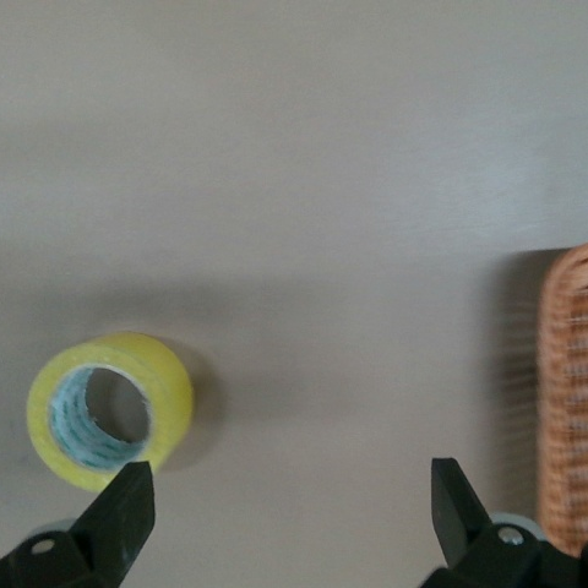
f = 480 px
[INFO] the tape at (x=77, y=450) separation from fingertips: 248mm
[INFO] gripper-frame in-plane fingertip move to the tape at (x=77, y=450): left by 165mm, down by 72mm
